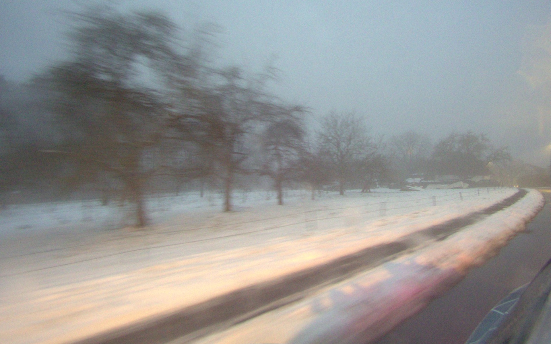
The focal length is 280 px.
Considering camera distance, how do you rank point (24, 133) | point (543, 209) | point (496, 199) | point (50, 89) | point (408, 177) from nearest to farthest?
point (50, 89)
point (24, 133)
point (543, 209)
point (496, 199)
point (408, 177)

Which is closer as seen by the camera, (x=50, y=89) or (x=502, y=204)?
(x=50, y=89)

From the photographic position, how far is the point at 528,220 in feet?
28.2

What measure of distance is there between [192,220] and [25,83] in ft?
22.5

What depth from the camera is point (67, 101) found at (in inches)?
387

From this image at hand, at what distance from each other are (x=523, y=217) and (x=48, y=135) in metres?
15.3

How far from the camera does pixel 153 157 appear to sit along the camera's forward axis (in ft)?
29.6

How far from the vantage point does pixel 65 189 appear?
8.46 metres

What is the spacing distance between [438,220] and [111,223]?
1206cm

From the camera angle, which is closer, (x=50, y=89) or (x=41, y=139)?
(x=50, y=89)

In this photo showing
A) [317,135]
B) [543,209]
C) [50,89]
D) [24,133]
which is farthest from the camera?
[317,135]

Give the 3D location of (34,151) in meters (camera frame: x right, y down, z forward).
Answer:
(-7.56, -0.52, 9.08)

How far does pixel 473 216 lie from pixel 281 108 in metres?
7.84

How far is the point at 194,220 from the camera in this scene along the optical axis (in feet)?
38.5

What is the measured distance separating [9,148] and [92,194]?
3873 mm

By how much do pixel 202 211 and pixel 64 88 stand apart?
336 inches

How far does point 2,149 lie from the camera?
8.64 meters

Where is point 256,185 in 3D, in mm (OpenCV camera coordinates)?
(-524, 525, 9552)

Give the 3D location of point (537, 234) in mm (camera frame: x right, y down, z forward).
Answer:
(6540, 1544, 7003)

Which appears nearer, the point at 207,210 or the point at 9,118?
the point at 9,118

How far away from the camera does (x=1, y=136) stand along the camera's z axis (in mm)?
8291

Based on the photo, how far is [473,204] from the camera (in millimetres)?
10799

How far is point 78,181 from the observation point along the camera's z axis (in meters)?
7.70
